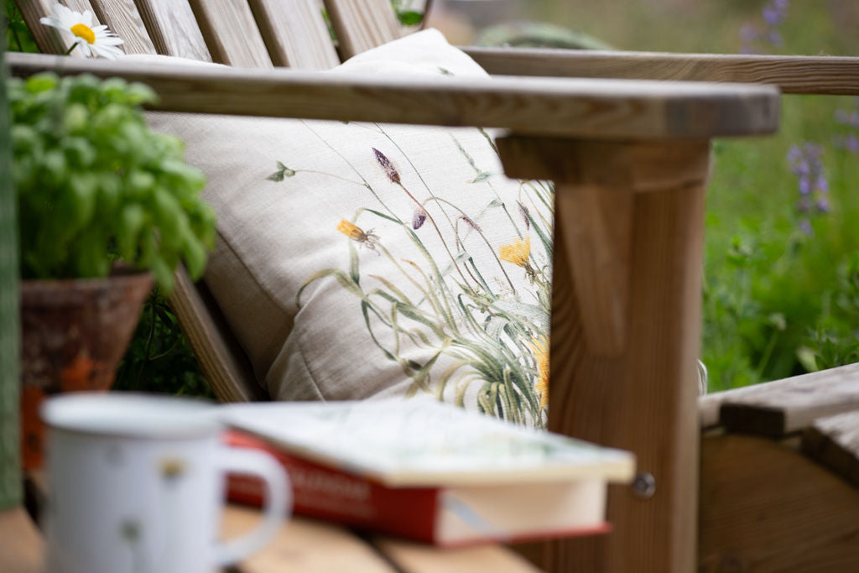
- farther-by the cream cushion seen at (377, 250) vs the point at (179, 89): 21.8 cm.
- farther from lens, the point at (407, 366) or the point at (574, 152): The point at (407, 366).
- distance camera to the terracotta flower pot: 83.4 cm.
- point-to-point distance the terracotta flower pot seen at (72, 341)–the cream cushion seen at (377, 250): 40.6 cm.
